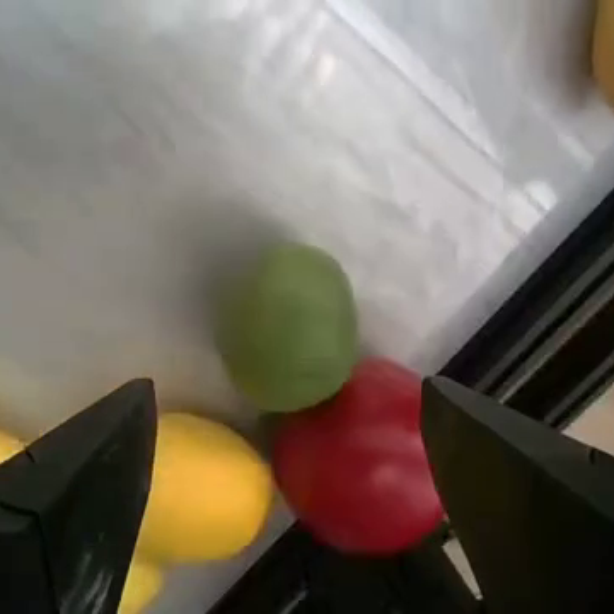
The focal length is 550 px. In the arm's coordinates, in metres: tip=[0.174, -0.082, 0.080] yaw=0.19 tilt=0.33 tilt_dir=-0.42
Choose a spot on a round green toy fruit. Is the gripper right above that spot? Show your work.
Round green toy fruit: at (292, 324)
Spot straight below the gripper: (197, 232)
Error right in the picture ≈ 0.021 m
Error up in the picture ≈ -0.017 m
Picture right, in the arm's axes = (cos(yaw), sin(yaw)) = (cos(0.19), sin(0.19)) = (0.982, 0.189)
Picture up, in the arm's axes = (-sin(yaw), cos(yaw)) = (-0.189, 0.982)
Move = error right × picture right + error up × picture up = 0.021 × (0.982, 0.189) + (-0.017) × (-0.189, 0.982) = (0.024, -0.013) m
Target = tip + move = (0.174, -0.082) + (0.024, -0.013) = (0.198, -0.095) m
Length of the move = √(0.024² + (-0.013)²) = 0.027 m
Lined up (within 0.02 m)? 0.027 ≥ 0.02, so no
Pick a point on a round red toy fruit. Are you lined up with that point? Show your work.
Round red toy fruit: at (360, 456)
Spot straight below the gripper: (197, 232)
Error right in the picture ≈ 0.041 m
Error up in the picture ≈ -0.059 m
Picture right, in the arm's axes = (cos(yaw), sin(yaw)) = (cos(0.19), sin(0.19)) = (0.982, 0.189)
Picture up, in the arm's axes = (-sin(yaw), cos(yaw)) = (-0.189, 0.982)
Move = error right × picture right + error up × picture up = 0.041 × (0.982, 0.189) + (-0.059) × (-0.189, 0.982) = (0.051, -0.050) m
Target = tip + move = (0.174, -0.082) + (0.051, -0.050) = (0.225, -0.132) m
Length of the move = √(0.051² + (-0.050)²) = 0.071 m
Lined up (within 0.02 m)? 0.071 ≥ 0.02, so no
